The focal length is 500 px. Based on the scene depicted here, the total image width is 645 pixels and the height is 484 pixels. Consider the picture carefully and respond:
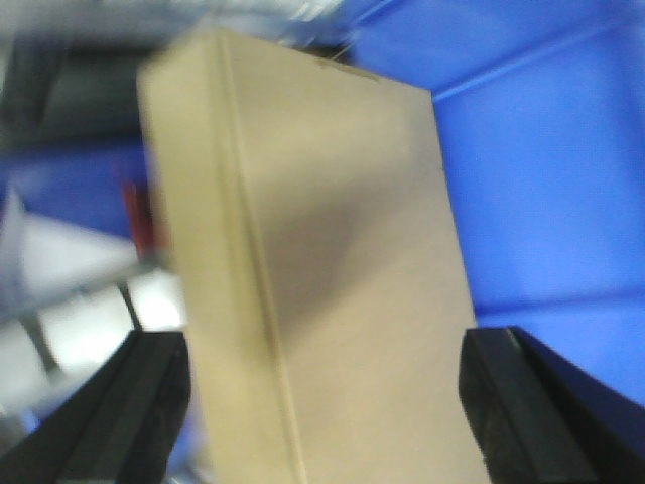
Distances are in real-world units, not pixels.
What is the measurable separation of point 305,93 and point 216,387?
0.119 metres

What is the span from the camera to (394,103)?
257mm

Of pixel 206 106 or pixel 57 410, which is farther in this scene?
pixel 206 106

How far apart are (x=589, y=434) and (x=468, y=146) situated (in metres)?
0.239

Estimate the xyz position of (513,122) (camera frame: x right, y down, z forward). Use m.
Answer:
(0.105, -0.056, 0.276)

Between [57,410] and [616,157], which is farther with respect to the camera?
[616,157]

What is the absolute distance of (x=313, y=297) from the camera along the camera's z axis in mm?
189

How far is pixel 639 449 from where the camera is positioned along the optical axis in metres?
0.063

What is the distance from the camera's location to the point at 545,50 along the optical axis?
0.845 ft

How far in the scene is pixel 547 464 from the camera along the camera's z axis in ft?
0.233

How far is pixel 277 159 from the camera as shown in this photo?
0.598ft

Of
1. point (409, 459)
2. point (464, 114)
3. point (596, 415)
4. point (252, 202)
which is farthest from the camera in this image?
point (464, 114)

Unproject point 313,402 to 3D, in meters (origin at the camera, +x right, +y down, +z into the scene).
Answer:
(-0.003, 0.064, 0.180)

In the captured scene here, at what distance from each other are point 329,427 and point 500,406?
11.1 cm

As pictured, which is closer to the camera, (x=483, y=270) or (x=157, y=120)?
(x=157, y=120)

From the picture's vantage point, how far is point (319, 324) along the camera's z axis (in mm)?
190

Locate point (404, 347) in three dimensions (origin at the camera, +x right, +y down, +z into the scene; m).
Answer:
(0.039, 0.057, 0.234)

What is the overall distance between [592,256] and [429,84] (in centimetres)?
13.0

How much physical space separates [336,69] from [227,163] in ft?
0.272

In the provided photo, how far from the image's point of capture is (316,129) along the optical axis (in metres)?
0.203

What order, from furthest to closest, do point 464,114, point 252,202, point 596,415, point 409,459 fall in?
point 464,114 → point 409,459 → point 252,202 → point 596,415

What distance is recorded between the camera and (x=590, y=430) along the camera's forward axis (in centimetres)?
7.2

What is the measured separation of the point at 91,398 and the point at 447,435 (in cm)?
20.8
